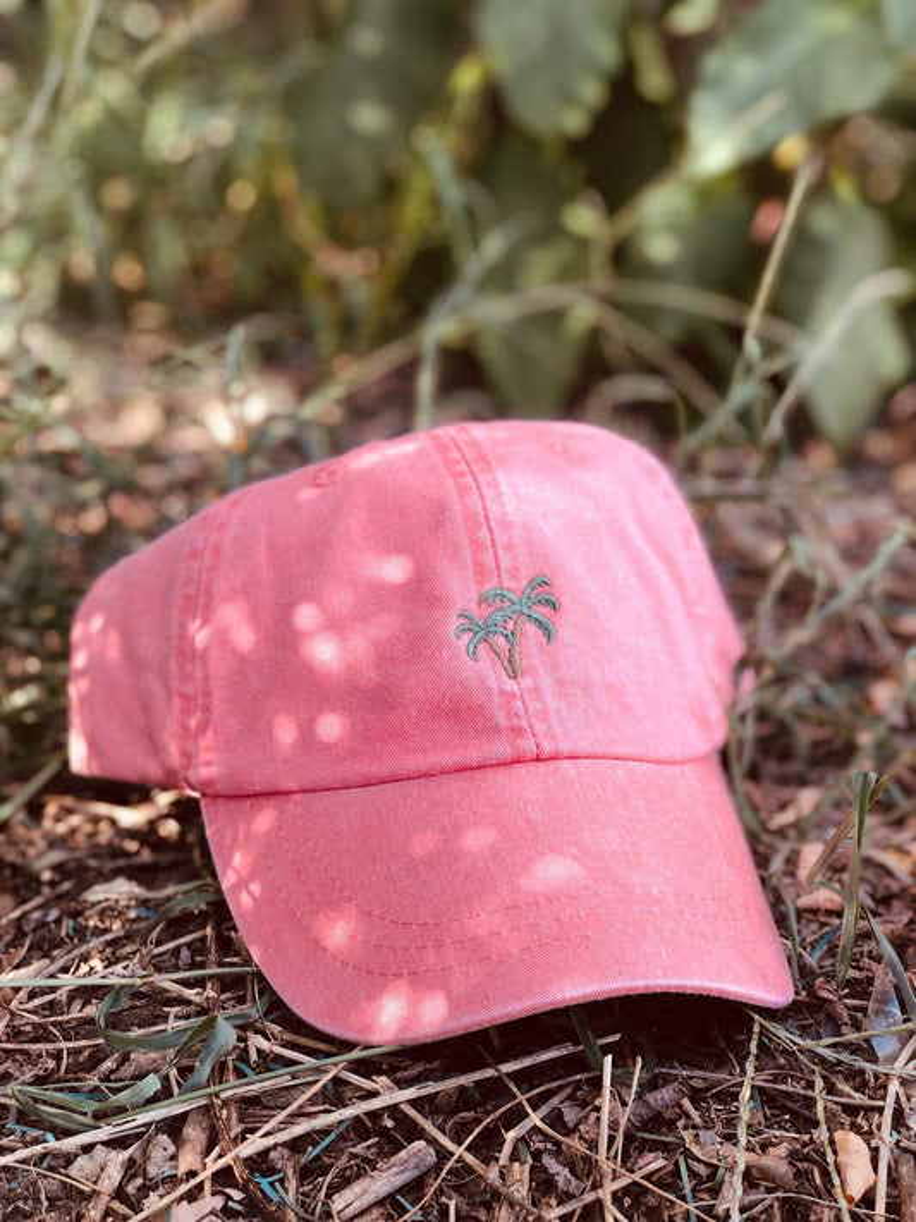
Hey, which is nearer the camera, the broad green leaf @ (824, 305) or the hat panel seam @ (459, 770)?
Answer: hat panel seam
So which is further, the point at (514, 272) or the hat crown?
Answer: point at (514, 272)
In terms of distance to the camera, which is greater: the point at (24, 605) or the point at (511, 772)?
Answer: point at (24, 605)
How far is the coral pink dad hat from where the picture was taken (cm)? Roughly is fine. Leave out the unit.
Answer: 55
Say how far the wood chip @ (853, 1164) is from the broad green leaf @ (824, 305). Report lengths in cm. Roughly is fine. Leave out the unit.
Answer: 53
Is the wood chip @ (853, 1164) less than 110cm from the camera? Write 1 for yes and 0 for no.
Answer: 1
